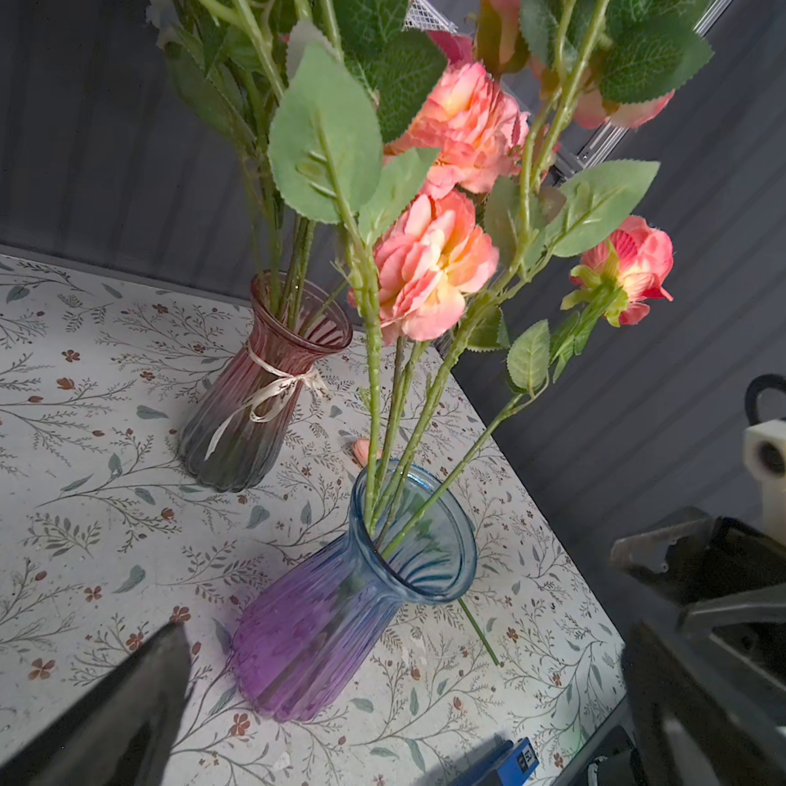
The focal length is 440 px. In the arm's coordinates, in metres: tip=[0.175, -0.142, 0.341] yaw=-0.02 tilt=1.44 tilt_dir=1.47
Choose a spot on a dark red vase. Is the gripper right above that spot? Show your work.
Dark red vase: at (264, 395)
Going straight down, the gripper lands: below the picture
Error right in the picture ≈ -0.030 m
Error up in the picture ≈ 0.281 m
Picture right, in the arm's axes = (cos(yaw), sin(yaw)) = (cos(-0.02), sin(-0.02)) = (1.000, -0.020)
Picture up, in the arm's axes = (-sin(yaw), cos(yaw)) = (0.020, 1.000)
Move = error right × picture right + error up × picture up = -0.030 × (1.000, -0.020) + 0.281 × (0.020, 1.000) = (-0.024, 0.282) m
New position = tip + move = (0.175, -0.142) + (-0.024, 0.282) = (0.151, 0.140) m
Distance to move = √((-0.024)² + 0.282²) = 0.283 m
Lined up (within 0.02 m)? 0.283 ≥ 0.02, so no
